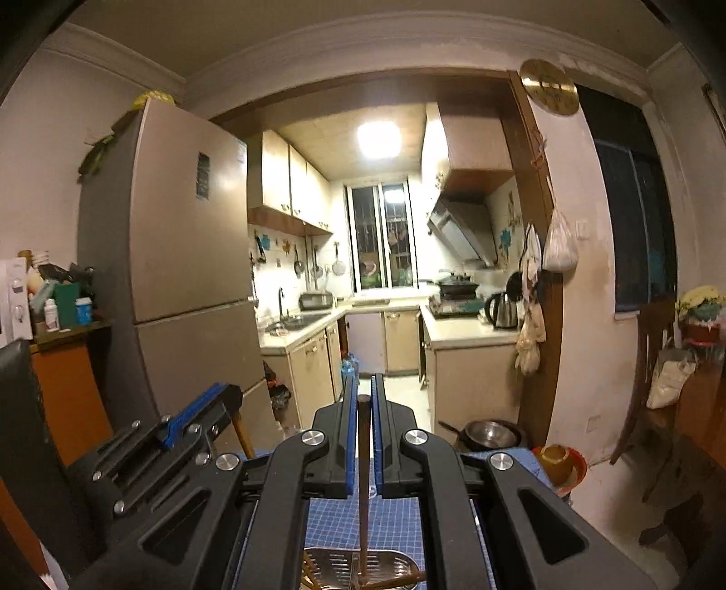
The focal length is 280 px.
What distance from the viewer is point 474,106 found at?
3.825 ft

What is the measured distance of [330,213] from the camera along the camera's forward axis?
10.357ft

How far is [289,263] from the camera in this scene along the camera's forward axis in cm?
292.5

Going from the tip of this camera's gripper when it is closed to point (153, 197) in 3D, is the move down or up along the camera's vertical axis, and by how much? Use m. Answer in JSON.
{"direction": "up", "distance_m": 0.359}

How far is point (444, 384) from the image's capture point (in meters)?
1.413

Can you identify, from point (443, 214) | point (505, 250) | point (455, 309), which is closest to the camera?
point (505, 250)

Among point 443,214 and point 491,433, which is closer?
point 491,433

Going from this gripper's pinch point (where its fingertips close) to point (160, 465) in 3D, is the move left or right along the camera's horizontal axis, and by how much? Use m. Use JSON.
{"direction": "left", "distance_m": 0.095}

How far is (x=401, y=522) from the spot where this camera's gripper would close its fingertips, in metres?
0.454

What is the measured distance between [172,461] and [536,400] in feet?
5.033

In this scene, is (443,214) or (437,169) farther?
(443,214)

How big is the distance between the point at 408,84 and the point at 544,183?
79.8 cm

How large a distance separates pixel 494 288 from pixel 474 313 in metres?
0.263

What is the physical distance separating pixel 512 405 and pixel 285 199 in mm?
2085

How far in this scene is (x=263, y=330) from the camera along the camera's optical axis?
2.047m

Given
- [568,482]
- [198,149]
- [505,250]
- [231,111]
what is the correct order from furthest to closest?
1. [505,250]
2. [231,111]
3. [568,482]
4. [198,149]

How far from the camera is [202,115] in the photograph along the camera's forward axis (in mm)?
1141

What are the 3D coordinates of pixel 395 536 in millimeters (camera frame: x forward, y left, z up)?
(367, -59, -398)

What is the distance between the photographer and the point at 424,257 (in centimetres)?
325.9

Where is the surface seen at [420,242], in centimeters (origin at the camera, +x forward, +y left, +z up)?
(325.8, -71.4, 80.9)

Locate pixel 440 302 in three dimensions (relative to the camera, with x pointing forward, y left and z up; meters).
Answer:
(1.988, -0.578, 0.049)

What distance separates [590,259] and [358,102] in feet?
4.551

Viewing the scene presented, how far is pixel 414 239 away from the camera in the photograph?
3306 millimetres

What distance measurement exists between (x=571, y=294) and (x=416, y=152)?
2.173 meters

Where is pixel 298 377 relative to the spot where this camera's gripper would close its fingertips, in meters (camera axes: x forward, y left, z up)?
(1.548, 0.392, -0.390)

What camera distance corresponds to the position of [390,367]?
2.978 meters

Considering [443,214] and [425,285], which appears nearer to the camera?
[443,214]
